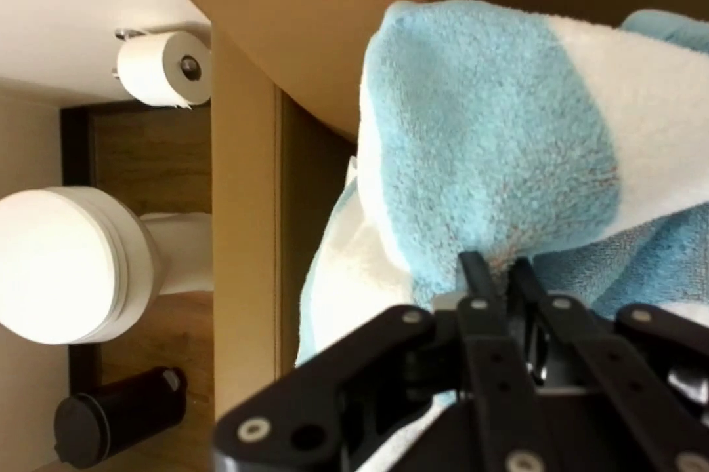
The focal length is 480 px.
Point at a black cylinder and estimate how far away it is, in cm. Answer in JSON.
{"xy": [127, 415], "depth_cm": 137.2}
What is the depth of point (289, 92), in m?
0.49
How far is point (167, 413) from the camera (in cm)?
149.0
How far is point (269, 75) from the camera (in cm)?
46.6
